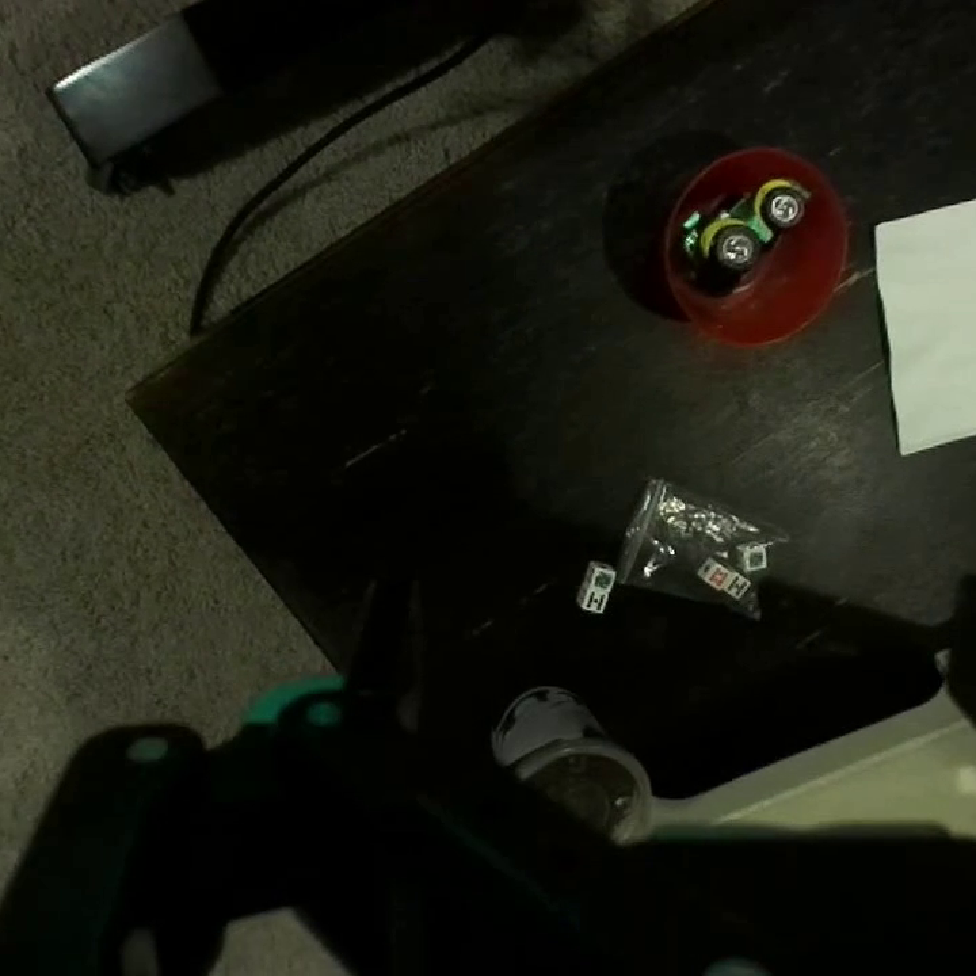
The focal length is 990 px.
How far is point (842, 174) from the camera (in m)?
0.66
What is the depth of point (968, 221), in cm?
68.1
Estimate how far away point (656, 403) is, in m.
0.69
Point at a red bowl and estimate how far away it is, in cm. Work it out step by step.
Position in the image: (748, 316)
Edge pixels: (710, 336), (800, 157)
Span in the image = √((800 − 710)² + (336 − 157)²) = 200 px
Actual span ≈ 12.3 cm
Distance = focal length × actual span ÷ span in the image = 990 × 12.3 ÷ 200 = 60.9 cm
